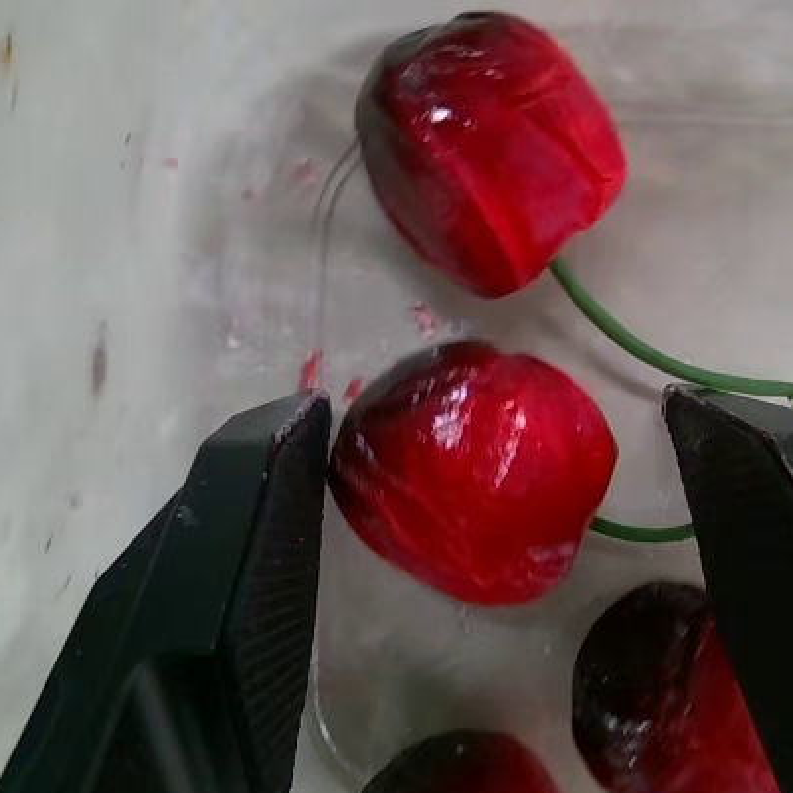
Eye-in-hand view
| width across the cherries | 32 mm |
